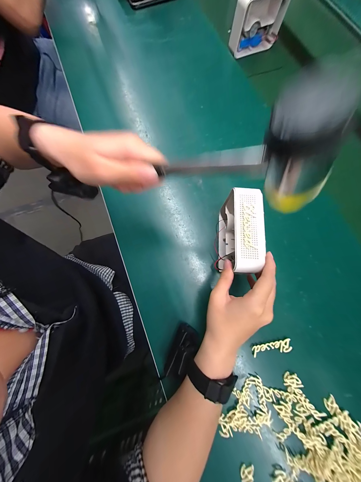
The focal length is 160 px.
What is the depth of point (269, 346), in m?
0.258
